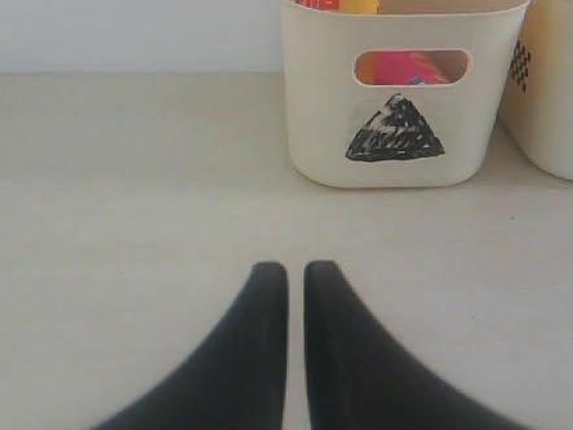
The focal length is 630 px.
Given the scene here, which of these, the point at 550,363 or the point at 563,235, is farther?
the point at 563,235

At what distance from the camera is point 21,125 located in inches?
22.55

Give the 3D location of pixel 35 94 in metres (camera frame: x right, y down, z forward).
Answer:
(-0.247, -0.119, 0.627)

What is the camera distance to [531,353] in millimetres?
357

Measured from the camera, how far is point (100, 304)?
387 mm

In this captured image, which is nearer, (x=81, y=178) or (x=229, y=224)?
(x=229, y=224)

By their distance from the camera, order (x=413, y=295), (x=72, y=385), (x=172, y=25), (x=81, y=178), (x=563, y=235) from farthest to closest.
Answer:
(x=172, y=25), (x=81, y=178), (x=563, y=235), (x=413, y=295), (x=72, y=385)

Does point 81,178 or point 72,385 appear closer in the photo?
point 72,385

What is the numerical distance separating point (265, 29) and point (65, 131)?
229 mm

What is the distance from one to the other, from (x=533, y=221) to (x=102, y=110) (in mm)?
392

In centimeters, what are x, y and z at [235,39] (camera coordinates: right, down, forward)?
(-5.4, -18.5, 65.9)

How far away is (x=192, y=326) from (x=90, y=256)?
97 mm

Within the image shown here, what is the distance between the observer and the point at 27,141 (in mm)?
548

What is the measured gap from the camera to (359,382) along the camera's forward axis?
2.94 inches

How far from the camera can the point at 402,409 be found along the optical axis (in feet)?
0.223

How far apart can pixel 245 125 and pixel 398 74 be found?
0.150 metres

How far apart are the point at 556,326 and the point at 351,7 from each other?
0.824 feet

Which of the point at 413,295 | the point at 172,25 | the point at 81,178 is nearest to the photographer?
the point at 413,295

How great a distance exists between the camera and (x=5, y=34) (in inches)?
25.62

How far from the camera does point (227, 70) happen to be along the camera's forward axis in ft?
2.228

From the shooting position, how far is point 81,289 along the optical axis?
39.6 cm

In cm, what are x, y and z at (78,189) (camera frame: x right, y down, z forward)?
(-15.9, -2.0, 48.8)

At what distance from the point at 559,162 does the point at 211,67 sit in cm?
36.8
